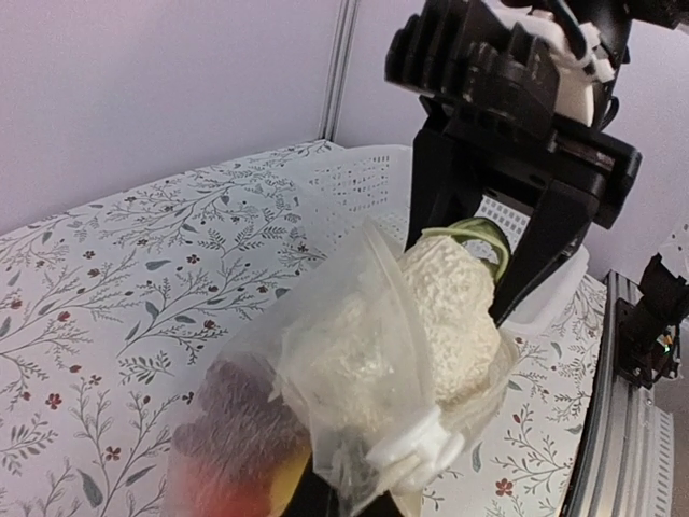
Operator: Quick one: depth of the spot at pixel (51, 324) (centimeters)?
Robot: Estimated at 29.6cm.
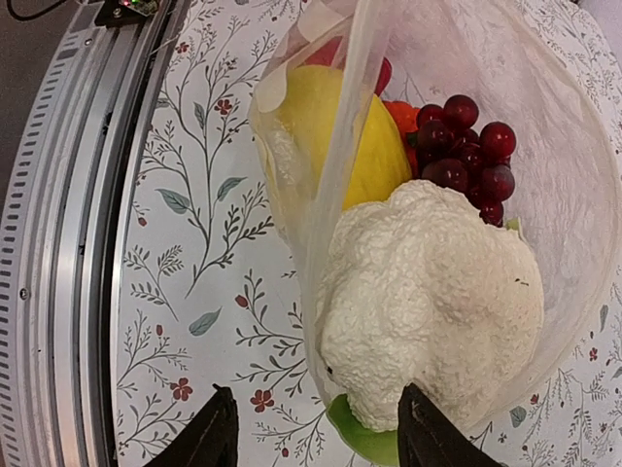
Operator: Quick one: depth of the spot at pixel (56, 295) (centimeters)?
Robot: Estimated at 22.3cm.
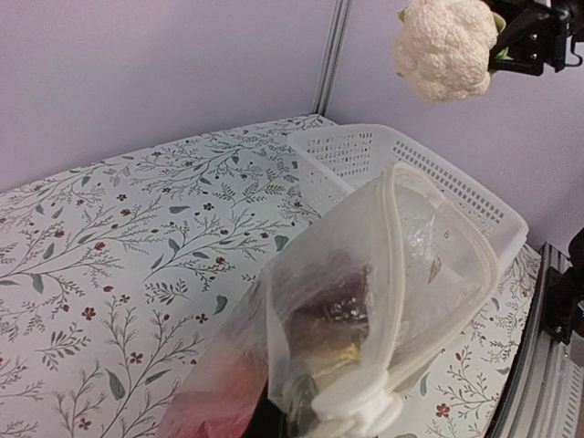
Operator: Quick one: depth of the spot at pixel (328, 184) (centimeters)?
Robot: Estimated at 40.1cm.
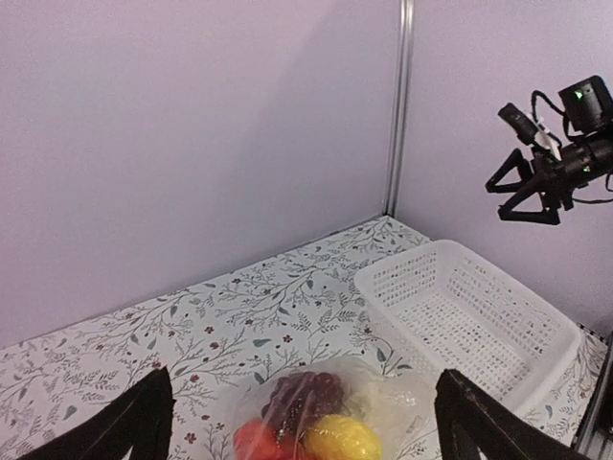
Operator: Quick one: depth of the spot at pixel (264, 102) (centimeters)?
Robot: Estimated at 61.2cm.
